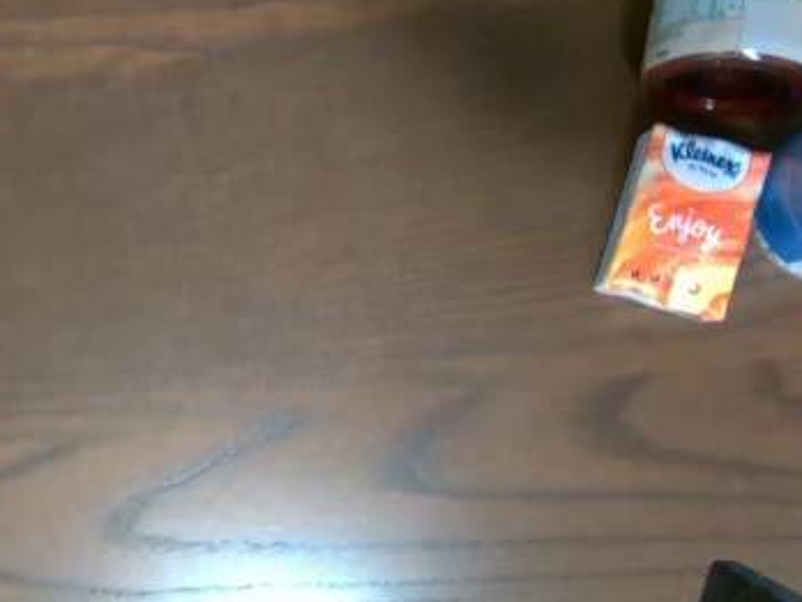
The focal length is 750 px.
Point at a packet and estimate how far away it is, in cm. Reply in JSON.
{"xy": [692, 187], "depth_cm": 31.0}
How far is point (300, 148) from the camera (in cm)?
36.1
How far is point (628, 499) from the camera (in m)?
0.343
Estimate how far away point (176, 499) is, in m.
0.367
